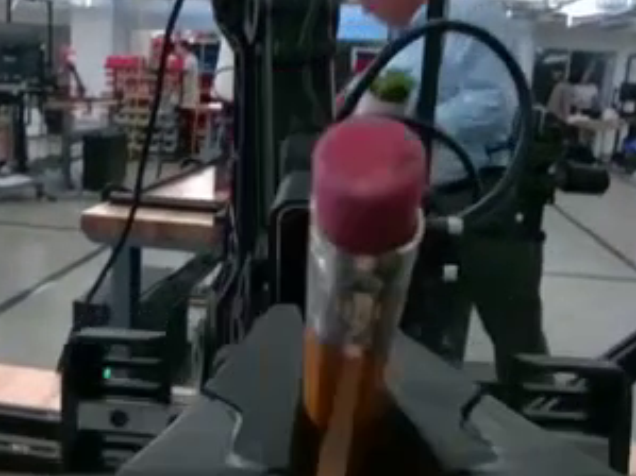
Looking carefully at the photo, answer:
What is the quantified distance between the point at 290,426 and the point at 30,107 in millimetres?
5662

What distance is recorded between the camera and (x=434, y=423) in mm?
73

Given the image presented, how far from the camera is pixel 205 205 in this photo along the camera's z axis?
168.9 centimetres

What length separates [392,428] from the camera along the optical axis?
0.08 meters

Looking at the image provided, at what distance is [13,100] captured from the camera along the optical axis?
4.91 meters

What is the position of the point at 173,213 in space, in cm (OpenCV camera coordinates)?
(-34.5, -5.8, 161.6)

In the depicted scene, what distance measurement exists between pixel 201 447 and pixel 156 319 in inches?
72.04

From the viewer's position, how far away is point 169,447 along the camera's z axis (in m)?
0.06

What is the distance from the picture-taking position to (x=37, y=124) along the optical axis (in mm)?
5319

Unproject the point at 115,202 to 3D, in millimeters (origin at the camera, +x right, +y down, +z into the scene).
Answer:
(-504, -87, 1683)

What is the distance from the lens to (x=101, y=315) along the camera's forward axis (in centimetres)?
183.0

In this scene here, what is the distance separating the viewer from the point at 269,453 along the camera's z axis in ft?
0.21

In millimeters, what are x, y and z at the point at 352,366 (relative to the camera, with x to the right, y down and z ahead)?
(3, 14, 74)

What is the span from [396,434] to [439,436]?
0.036ft

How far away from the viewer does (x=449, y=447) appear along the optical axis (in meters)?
0.07

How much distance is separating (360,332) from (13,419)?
0.60 metres
